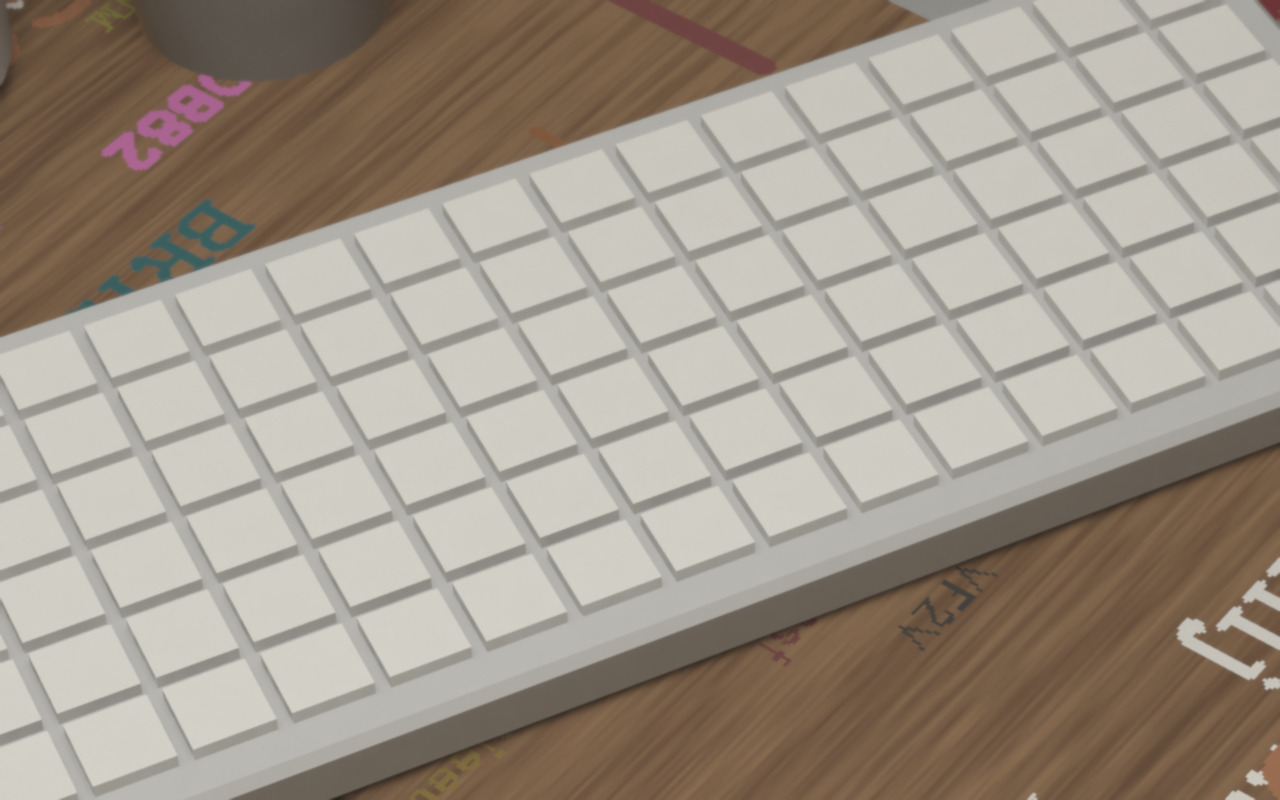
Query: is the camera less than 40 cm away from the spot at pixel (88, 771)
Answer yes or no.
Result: no
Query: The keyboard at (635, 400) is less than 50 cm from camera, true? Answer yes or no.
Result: no
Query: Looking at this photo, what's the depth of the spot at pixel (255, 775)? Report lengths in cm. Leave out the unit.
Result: 81.3
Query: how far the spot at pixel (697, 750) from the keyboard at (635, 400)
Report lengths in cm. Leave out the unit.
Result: 7.6
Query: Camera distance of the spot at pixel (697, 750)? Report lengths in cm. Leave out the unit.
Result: 83.1
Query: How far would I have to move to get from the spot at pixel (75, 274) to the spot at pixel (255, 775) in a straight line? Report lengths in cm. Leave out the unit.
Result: 15.3
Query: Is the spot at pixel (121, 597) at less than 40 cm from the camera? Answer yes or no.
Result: no
